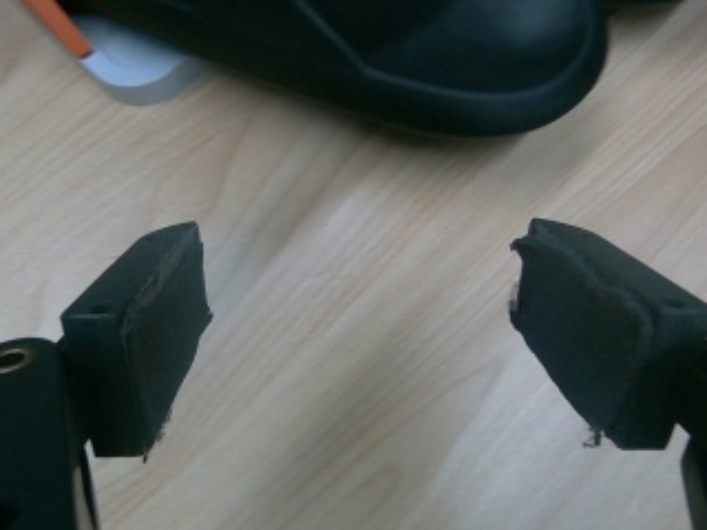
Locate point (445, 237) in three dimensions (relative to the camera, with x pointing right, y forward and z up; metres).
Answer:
(0.033, 0.176, 0.010)

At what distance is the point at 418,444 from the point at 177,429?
79 mm

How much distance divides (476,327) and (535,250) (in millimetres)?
69

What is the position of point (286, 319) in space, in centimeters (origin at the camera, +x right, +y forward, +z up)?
(-2.4, 16.6, -1.9)

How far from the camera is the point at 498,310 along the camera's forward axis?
16.8 centimetres

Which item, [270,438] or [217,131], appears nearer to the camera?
[270,438]

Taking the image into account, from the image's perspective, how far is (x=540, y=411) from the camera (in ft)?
0.517

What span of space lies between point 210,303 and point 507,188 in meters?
0.117

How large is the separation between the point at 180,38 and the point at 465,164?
0.116 meters

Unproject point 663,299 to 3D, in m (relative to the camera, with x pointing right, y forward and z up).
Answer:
(0.047, 0.075, -0.005)

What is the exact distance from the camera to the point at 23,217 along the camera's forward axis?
0.581 feet

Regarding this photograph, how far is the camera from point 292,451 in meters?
0.153

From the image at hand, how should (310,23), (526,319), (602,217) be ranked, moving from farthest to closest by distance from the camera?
(602,217) > (310,23) > (526,319)

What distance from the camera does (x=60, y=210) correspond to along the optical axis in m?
0.178

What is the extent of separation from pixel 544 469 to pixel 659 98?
15.1 cm

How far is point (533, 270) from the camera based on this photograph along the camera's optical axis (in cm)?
10.3

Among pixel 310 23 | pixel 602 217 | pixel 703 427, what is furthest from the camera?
pixel 602 217

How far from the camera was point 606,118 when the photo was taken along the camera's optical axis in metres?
0.192

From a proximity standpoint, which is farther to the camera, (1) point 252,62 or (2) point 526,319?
(1) point 252,62

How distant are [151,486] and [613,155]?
202 millimetres

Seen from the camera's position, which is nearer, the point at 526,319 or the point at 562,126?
the point at 526,319

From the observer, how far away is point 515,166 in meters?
0.185

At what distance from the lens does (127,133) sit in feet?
0.619
